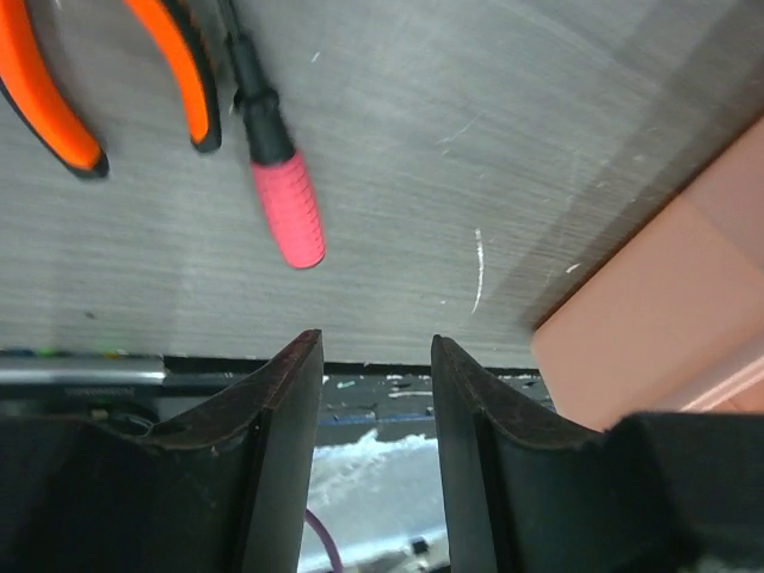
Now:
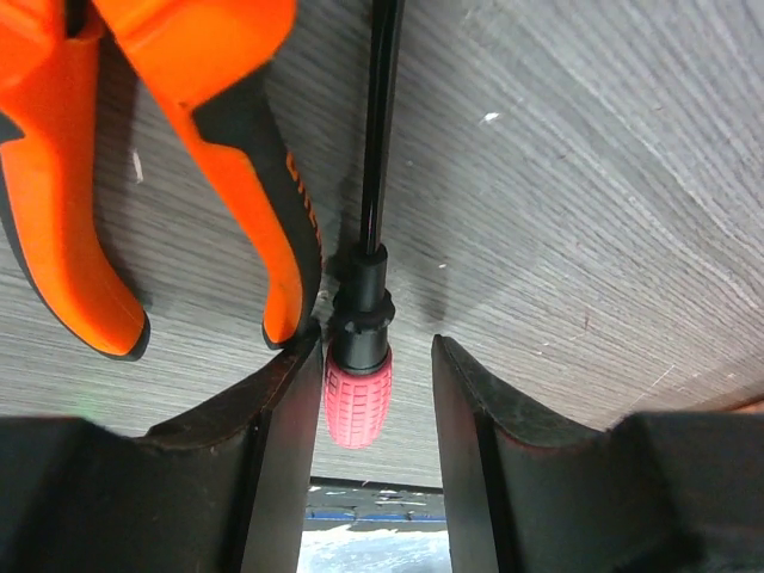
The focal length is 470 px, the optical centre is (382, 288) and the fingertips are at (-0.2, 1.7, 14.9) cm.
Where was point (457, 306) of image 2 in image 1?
[343, 94]
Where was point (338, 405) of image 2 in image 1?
[267, 209]
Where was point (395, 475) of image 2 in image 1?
[391, 350]
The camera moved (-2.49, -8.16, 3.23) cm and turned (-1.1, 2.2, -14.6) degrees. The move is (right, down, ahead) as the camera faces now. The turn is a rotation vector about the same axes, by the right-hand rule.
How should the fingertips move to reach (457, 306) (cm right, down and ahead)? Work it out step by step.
In image 1: (343, 94)
Lens distortion: small
Without the rotation = (343, 94) rotated by (1.1, -2.2, 14.6) degrees = (376, 77)
Parallax in y = 77 − 306 = -229 px
Pixels from centre = 77 − 288 = -211 px
Depth = (focal length × move down − pixels from centre × move ahead) ÷ parallax = (470 × (-8.16) − (-211) × 3.23) ÷ (-229) = (-3835.2 − (-681.53)) ÷ (-229) = -3153.67 ÷ (-229) = 13.8 cm
Right of the camera = (x − centre x) × depth ÷ focal length = (457 − 382) × 13.8 ÷ 470 = 2.2 cm
Down from the camera = (y − centre y) × depth ÷ focal length = (306 − 288) × 13.8 ÷ 470 = 0.5 cm
Offset = (right, down, depth) − fingertips = (2.2, 0.5, 13.8) − (-0.2, 1.7, 14.9) = (2.4, -1.2, -1.1) cm
Between the fingers? maybe
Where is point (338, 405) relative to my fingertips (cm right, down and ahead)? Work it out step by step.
In image 1: (267, 209)
Lens distortion: small
Without the rotation = (267, 209) rotated by (1.1, -2.2, 14.6) degrees = (273, 170)
Parallax in y = 170 − 405 = -235 px
Pixels from centre = 170 − 288 = -118 px
Depth = (focal length × move down − pixels from centre × move ahead) ÷ parallax = (470 × (-8.16) − (-118) × 3.23) ÷ (-235) = (-3835.2 − (-381.14)) ÷ (-235) = -3454.06 ÷ (-235) = 14.7 cm
Right of the camera = (x − centre x) × depth ÷ focal length = (338 − 382) × 14.7 ÷ 470 = -1.4 cm
Down from the camera = (y − centre y) × depth ÷ focal length = (405 − 288) × 14.7 ÷ 470 = 3.7 cm
Offset = (right, down, depth) − fingertips = (-1.4, 3.7, 14.7) − (-0.2, 1.7, 14.9) = (-1.2, 2.0, -0.2) cm
Between the fingers? maybe
